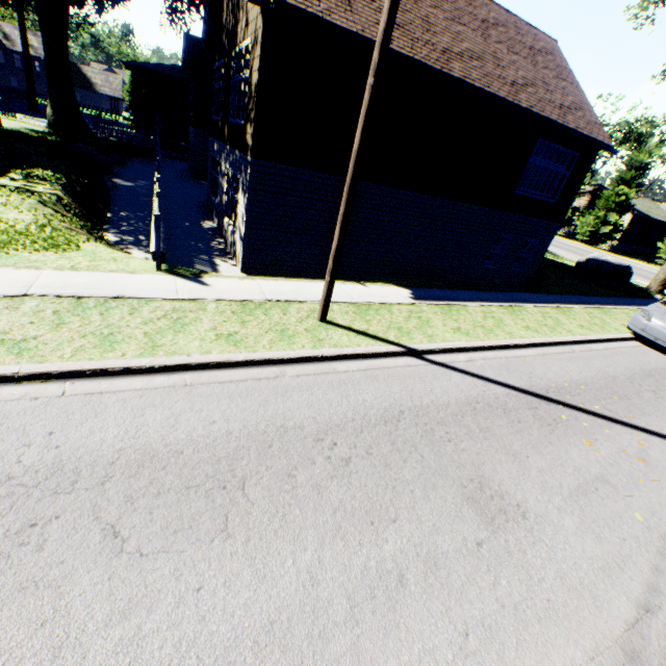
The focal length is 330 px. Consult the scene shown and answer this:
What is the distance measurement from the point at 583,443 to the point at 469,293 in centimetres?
644

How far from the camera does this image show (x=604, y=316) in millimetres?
12062

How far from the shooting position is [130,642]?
225 cm

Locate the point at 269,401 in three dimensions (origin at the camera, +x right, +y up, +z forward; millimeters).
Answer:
(-886, -943, 4609)

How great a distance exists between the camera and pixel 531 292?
12.9 meters

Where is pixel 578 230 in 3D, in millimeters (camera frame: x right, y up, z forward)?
(28541, 11937, 38781)

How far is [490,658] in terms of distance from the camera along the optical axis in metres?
2.60

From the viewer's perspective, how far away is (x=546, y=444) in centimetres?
507

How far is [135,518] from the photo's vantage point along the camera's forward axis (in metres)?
2.93

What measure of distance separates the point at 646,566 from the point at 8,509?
20.5 ft

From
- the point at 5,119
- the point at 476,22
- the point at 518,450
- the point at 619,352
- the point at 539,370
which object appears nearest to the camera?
the point at 518,450

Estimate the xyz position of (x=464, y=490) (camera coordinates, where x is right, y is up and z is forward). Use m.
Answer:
(1.57, -1.88, 3.97)

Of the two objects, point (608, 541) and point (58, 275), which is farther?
point (58, 275)

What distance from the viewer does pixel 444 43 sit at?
1099 centimetres

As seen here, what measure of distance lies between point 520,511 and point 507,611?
123cm

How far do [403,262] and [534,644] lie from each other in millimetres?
12306

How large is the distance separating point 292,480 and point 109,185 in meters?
21.0

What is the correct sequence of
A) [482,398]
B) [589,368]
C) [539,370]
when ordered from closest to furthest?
[482,398], [539,370], [589,368]

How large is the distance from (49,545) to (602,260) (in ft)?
88.8

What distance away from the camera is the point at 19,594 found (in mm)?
2338

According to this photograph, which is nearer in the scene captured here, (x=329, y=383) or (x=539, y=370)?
(x=329, y=383)

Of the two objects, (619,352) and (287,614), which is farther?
(619,352)

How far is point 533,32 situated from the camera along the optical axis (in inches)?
618
